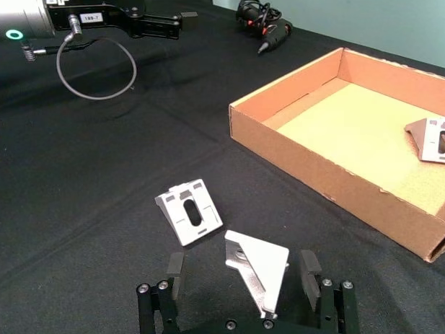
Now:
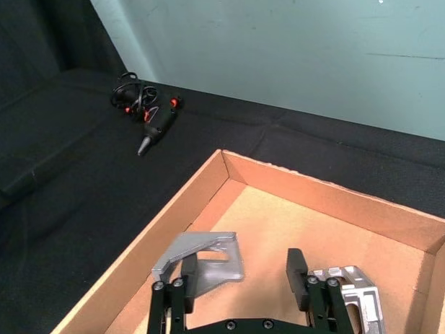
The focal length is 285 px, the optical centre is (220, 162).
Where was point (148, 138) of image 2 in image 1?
[267, 43]
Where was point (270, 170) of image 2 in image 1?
[382, 66]
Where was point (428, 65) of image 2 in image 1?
out of view
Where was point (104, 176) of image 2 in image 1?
[227, 61]
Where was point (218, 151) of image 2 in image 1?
[340, 49]
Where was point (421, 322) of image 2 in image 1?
out of view
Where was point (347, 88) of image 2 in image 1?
hidden
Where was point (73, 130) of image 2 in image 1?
[193, 32]
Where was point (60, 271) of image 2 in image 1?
[202, 101]
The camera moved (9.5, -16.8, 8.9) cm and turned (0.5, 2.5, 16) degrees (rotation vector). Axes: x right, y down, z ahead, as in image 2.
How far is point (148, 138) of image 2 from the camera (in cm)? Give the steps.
In image 1: (267, 43)
Lens distortion: small
Without the rotation = (267, 43) rotated by (-0.5, -2.5, -16) degrees = (220, 40)
Parallax in y = 40 - 138 = -98 px
Pixels from centre = 40 - 162 = -122 px
Depth = (focal length * move down - pixels from centre * move ahead) / parallax = (285 * (-16.8) - (-122) * 8.9) / (-98) = (-4788 - (-1085.8)) / (-98) = -3702.2 / (-98) = 37.8 cm
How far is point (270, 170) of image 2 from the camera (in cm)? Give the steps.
In image 1: (382, 66)
Lens distortion: small
Without the rotation = (382, 66) rotated by (-0.5, -2.5, -16) degrees = (334, 33)
Parallax in y = 33 - 170 = -137 px
Pixels from centre = 33 - 162 = -129 px
Depth = (focal length * move down - pixels from centre * move ahead) / parallax = (285 * (-16.8) - (-129) * 8.9) / (-137) = (-4788 - (-1148.1)) / (-137) = -3639.9 / (-137) = 26.6 cm
